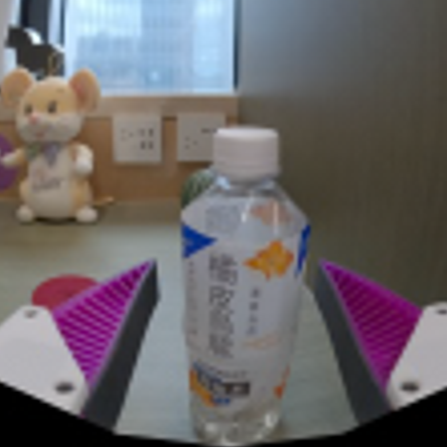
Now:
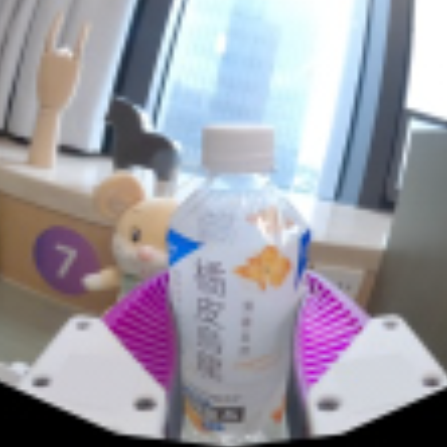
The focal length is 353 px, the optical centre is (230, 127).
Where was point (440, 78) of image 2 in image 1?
out of view
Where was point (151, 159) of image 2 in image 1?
[44, 64]
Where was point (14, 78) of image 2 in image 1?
out of view
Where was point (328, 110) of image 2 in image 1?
[213, 10]
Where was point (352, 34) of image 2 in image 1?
out of view
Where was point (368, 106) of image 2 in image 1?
out of view
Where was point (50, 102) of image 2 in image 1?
out of view
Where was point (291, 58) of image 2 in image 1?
out of view
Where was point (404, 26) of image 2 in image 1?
out of view
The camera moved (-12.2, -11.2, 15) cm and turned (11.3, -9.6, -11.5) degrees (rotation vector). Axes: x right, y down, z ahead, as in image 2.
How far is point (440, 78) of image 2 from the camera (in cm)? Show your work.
In image 1: out of view, so can't triangulate
Estimated depth ≈ 121.8 cm
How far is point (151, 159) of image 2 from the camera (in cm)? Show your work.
In image 1: (44, 64)
Lens distortion: too large to triangulate
Estimated depth ≈ 55.1 cm
